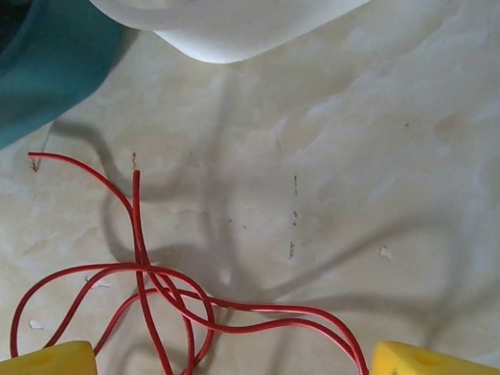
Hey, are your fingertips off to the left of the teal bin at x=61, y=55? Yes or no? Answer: no
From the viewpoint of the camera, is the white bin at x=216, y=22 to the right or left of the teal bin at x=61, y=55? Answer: right
